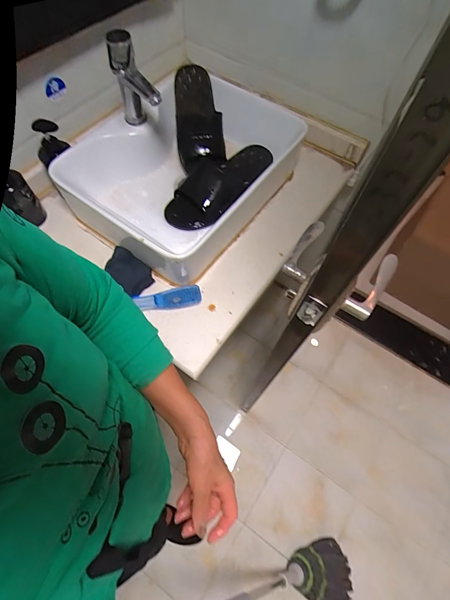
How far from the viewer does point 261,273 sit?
702 mm

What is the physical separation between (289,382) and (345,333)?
359mm

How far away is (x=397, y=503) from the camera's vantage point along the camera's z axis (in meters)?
1.161

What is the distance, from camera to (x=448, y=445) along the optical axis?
1256mm

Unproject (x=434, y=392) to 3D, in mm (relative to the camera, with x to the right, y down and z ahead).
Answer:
(873, 385, 1346)

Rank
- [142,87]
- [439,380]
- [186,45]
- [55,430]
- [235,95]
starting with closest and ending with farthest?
[55,430], [142,87], [235,95], [186,45], [439,380]

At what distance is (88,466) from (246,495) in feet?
3.674

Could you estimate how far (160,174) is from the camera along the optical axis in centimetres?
73.8

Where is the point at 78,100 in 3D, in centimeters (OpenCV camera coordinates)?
(-29.8, -40.7, 66.0)

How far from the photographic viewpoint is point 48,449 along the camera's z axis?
0.216m

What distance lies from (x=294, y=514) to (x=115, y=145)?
50.63 inches

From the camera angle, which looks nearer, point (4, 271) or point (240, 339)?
point (4, 271)

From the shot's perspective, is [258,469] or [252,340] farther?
[252,340]

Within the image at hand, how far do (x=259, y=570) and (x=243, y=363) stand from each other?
677mm

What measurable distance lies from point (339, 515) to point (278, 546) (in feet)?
0.791

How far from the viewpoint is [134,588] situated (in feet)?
3.379

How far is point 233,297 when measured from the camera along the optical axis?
677mm

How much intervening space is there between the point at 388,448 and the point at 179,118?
4.363 ft

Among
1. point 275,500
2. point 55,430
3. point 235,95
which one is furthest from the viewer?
point 275,500

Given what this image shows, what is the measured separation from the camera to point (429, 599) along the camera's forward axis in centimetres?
104.8

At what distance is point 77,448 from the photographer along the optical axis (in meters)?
0.243

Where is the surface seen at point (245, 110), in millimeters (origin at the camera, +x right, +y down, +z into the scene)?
(47, -433, 736)

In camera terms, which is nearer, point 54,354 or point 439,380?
point 54,354
